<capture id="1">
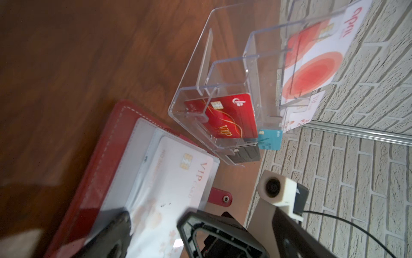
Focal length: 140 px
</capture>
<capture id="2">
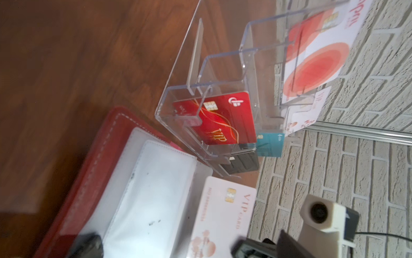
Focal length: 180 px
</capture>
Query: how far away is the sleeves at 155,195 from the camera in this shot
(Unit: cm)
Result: ~10.8 cm
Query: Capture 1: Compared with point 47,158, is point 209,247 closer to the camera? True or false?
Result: False
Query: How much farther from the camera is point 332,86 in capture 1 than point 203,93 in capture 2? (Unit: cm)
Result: 42.2 cm
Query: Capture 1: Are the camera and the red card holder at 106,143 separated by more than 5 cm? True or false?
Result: True
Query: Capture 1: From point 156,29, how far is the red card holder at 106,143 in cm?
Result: ~7.1 cm
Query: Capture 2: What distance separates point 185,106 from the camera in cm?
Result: ~13.2 cm
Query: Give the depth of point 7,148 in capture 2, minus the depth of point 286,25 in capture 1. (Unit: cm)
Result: -4.6 cm
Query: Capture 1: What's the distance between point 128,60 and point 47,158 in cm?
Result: ~5.8 cm
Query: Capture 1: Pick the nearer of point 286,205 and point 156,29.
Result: Point 156,29
